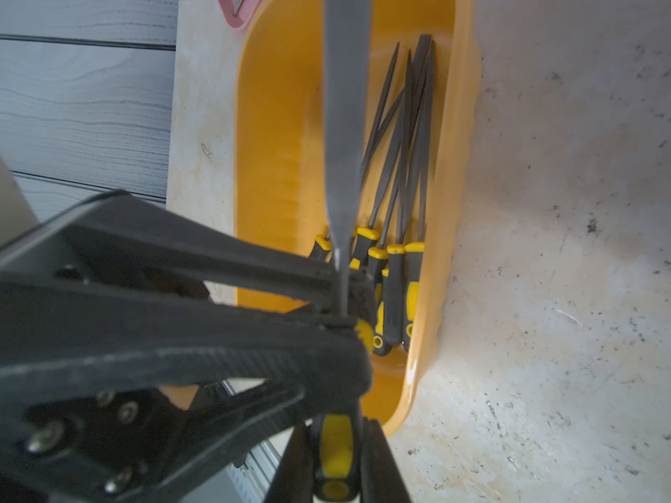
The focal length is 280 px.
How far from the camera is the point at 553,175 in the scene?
0.148 m

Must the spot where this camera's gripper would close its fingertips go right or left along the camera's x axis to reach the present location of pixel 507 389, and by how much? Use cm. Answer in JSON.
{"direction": "right", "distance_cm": 10.4}

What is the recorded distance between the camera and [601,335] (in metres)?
0.140

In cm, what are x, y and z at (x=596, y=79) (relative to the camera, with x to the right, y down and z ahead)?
(12.4, -7.6, 13.6)

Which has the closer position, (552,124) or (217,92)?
(552,124)

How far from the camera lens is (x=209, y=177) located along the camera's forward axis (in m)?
0.402

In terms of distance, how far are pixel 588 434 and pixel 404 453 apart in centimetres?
12.4

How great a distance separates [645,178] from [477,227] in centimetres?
7.2

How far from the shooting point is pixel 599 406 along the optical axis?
0.468 feet

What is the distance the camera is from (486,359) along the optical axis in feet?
0.577

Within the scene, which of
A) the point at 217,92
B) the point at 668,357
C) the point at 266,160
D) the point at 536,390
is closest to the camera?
the point at 668,357

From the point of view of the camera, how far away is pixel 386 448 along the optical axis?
0.076 meters

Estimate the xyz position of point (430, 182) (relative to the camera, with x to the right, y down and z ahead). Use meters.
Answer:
(0.064, -0.043, 0.190)

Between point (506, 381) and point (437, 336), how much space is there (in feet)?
0.150

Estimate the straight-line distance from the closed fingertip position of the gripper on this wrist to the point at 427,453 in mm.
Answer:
161

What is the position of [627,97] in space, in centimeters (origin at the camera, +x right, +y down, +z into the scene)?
(13.3, -6.5, 13.0)

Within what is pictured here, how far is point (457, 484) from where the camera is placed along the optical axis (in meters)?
0.195

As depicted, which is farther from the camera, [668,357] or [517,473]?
[517,473]

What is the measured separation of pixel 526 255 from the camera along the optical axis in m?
0.158

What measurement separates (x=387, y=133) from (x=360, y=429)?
185 mm

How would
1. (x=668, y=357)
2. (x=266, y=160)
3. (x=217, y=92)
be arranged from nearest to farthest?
1. (x=668, y=357)
2. (x=266, y=160)
3. (x=217, y=92)

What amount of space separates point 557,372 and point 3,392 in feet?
0.689

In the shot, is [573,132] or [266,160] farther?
[266,160]

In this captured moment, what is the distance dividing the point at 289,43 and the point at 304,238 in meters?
0.140

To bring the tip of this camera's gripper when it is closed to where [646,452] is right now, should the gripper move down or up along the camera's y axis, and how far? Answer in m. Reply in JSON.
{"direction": "down", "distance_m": 0.037}

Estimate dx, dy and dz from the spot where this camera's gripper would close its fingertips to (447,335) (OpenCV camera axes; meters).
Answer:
(0.076, 0.000, 0.098)

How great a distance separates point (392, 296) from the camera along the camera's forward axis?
0.654ft
